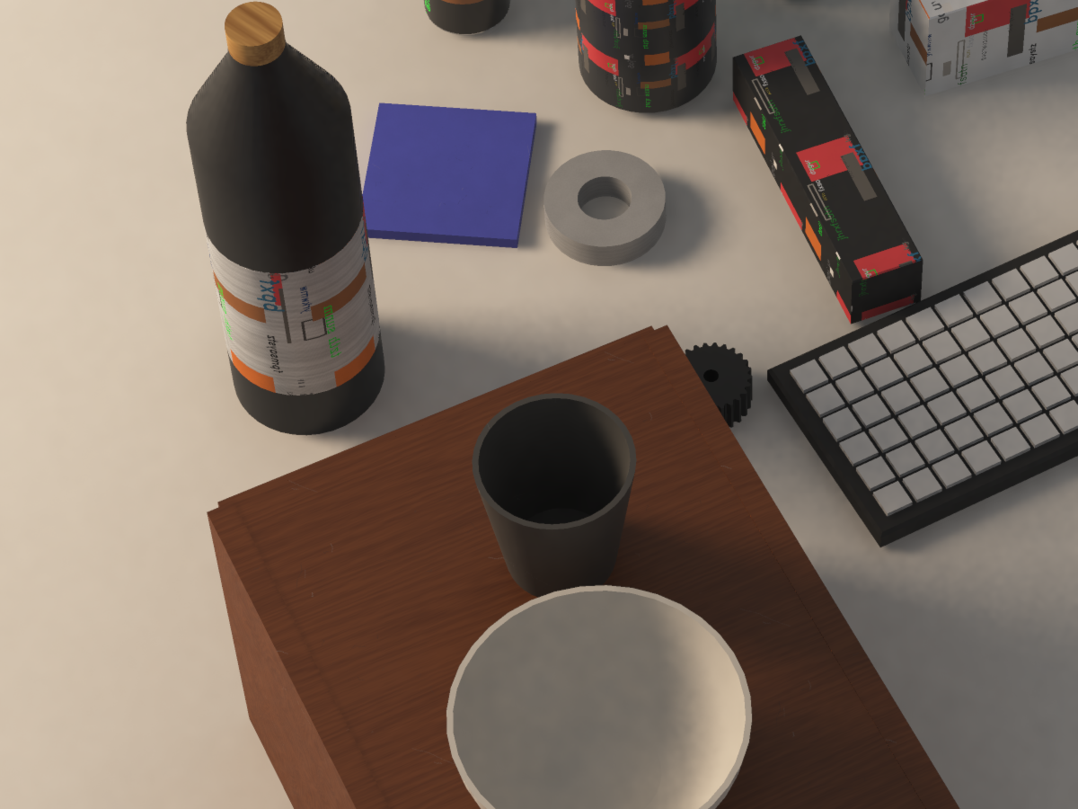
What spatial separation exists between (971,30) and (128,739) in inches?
25.81

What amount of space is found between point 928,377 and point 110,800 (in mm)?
519

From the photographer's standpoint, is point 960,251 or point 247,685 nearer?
point 247,685

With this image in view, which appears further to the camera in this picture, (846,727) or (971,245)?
(971,245)

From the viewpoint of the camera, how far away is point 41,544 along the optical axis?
226.9 cm

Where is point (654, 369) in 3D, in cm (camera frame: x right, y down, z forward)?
(5.9, -1.8, 206.8)

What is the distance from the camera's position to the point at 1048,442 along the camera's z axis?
7.416 ft

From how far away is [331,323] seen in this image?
222.4 cm

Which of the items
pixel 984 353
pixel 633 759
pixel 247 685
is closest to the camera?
pixel 633 759

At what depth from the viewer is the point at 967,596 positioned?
7.289ft

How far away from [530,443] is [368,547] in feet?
0.34

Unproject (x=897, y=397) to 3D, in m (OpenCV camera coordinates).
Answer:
(0.203, -0.004, 2.279)

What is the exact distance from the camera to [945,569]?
223.2 cm

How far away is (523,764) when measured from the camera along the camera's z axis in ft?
6.34

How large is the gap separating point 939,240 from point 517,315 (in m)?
0.25

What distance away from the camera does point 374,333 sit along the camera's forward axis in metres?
2.28

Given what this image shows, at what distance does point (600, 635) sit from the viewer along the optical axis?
1.94 m
